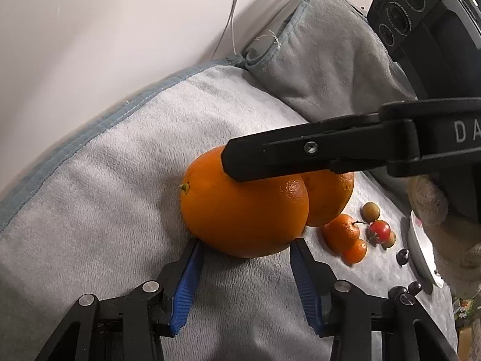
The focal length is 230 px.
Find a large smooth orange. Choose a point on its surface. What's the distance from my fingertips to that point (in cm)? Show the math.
Where the fingertips would meet: pixel (246, 244), depth ≈ 13.1 cm
Large smooth orange: pixel (254, 218), depth ≈ 10.5 cm
Forward = object depth − fingertip depth = 10.5 − 13.1 = -2.6 cm
Right of the fingertips ≈ 0.4 cm
Down from the fingertips ≈ -1.9 cm
Straight-line distance = √(forward² + right² + down²) = √((-2.6)² + 0.4² + (-1.9)²) = 3.2 cm
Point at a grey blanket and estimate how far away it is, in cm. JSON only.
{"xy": [92, 220], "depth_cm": 9.5}
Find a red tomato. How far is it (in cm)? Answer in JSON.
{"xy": [379, 232], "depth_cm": 24.5}
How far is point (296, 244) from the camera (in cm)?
11.0
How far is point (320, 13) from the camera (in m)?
0.251
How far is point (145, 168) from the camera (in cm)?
13.2
